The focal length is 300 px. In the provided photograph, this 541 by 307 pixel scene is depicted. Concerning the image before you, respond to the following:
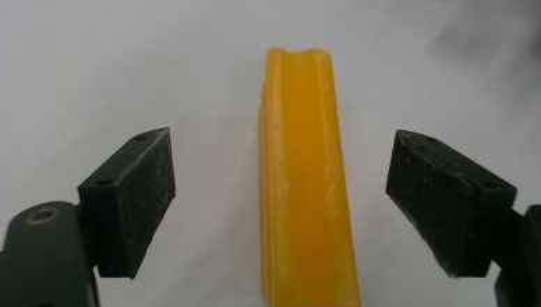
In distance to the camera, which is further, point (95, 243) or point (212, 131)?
point (212, 131)

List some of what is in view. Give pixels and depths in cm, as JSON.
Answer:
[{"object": "yellow bar-shaped block", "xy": [308, 197], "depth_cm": 11.5}]

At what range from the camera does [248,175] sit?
0.185m

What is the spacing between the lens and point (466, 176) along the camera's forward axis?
76 millimetres

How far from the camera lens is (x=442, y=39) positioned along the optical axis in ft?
0.765

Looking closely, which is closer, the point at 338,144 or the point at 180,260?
the point at 338,144

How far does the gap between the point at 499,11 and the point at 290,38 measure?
6.91 inches

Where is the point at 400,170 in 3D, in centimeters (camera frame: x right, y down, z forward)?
(4.3, 0.6, 10.0)

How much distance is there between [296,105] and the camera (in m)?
0.128

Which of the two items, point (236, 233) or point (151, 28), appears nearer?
point (236, 233)

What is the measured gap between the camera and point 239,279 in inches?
6.46

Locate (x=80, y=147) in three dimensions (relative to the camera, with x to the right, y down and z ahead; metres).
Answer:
(-0.116, -0.004, 0.181)

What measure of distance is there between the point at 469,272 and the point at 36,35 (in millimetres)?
271

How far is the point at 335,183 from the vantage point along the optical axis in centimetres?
11.8

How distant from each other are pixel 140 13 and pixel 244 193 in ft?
0.501

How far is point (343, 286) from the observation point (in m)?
0.104

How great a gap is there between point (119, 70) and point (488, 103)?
258 mm

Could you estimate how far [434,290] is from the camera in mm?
171
